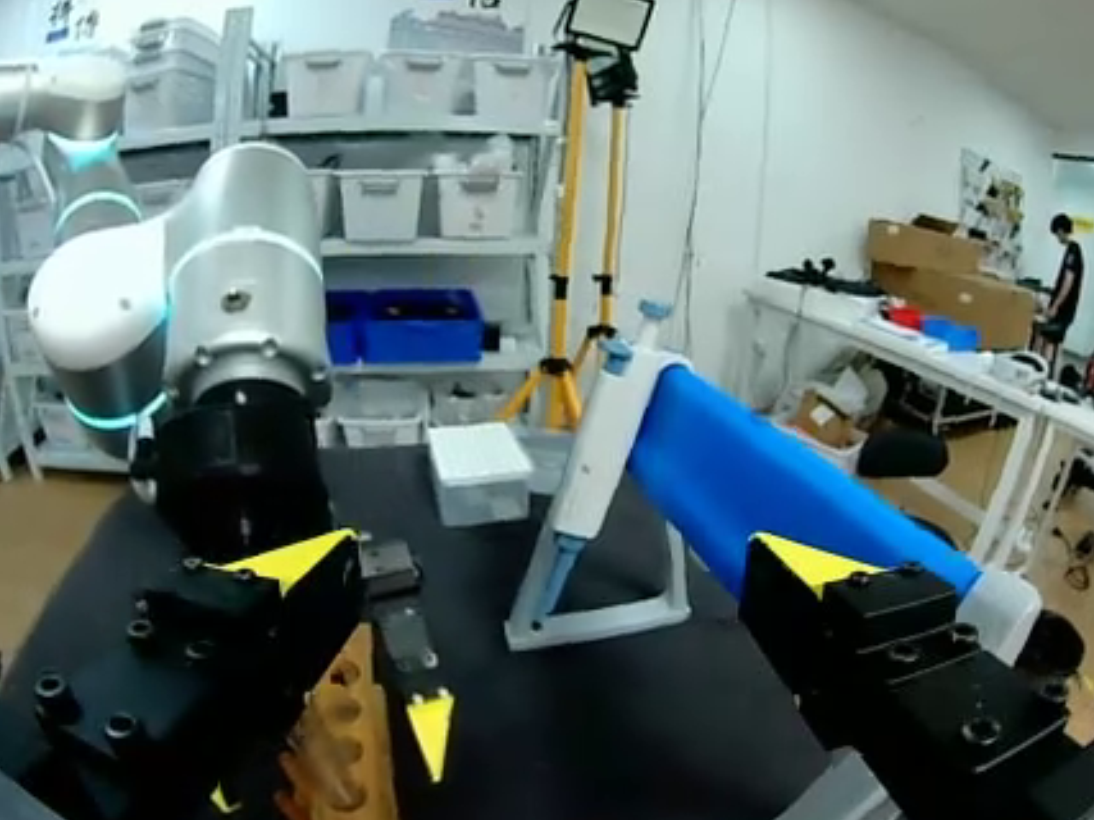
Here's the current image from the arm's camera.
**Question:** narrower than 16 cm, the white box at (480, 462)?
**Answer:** yep

